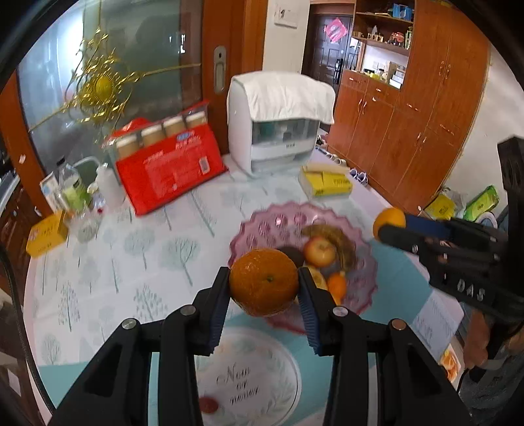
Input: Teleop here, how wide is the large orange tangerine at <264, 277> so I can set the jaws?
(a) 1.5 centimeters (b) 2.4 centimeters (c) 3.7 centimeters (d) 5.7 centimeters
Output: c
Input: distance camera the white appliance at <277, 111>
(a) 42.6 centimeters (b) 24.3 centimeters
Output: a
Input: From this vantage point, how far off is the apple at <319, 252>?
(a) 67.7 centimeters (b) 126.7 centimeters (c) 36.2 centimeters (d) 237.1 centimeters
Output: c
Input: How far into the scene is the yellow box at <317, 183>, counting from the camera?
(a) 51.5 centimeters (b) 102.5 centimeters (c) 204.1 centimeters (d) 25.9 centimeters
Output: a
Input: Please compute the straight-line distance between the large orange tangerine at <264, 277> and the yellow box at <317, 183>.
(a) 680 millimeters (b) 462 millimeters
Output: b
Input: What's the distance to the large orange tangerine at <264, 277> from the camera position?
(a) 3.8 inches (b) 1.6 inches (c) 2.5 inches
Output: a
